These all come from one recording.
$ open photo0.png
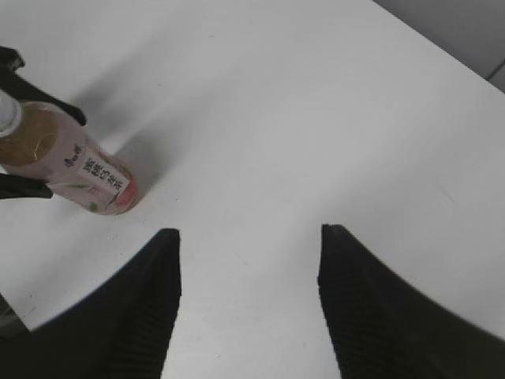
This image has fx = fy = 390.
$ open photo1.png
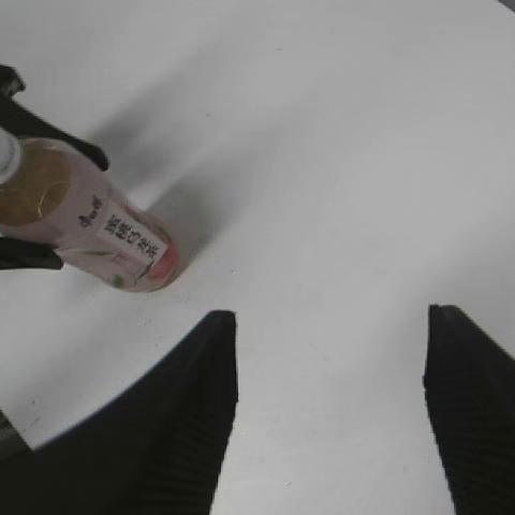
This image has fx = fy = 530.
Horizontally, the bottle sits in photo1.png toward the left.
